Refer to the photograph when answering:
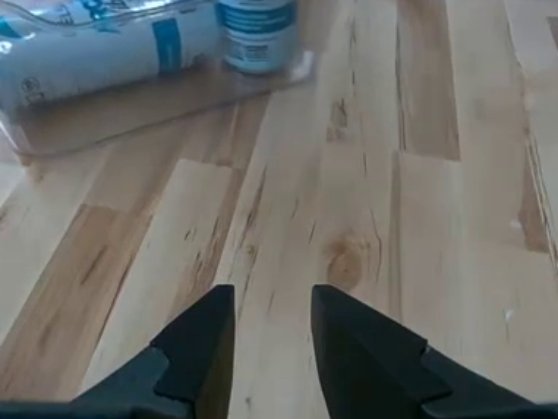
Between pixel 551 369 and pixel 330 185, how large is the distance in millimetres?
148

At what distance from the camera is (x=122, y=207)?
27.0 centimetres

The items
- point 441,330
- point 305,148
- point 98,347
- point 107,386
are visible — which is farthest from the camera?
point 305,148

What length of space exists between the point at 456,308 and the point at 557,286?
60 millimetres

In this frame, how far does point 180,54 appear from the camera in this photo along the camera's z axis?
323 mm

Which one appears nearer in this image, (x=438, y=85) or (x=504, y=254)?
(x=504, y=254)

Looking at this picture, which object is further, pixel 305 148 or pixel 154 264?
pixel 305 148

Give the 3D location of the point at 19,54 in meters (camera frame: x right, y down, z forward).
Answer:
(-0.161, -0.096, 0.283)

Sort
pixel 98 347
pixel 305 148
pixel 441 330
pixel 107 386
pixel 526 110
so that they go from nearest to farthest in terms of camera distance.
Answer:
pixel 107 386 → pixel 98 347 → pixel 441 330 → pixel 305 148 → pixel 526 110

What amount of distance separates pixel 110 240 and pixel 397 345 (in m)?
0.210

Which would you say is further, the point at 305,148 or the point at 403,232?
the point at 305,148

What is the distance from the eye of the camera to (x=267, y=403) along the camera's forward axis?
207mm

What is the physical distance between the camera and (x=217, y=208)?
0.906 ft

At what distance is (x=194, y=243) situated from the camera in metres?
0.259

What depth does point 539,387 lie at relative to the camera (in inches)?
8.85

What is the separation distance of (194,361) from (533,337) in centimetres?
22.5

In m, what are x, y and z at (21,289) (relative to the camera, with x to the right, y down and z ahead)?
(-0.132, 0.041, 0.229)

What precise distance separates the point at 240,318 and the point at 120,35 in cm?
20.0

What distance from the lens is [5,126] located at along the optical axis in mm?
306

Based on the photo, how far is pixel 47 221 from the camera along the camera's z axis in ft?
0.848

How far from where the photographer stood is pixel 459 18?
447 millimetres

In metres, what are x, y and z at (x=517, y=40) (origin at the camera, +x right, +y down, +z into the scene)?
(0.203, -0.145, 0.429)

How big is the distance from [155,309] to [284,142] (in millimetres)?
144
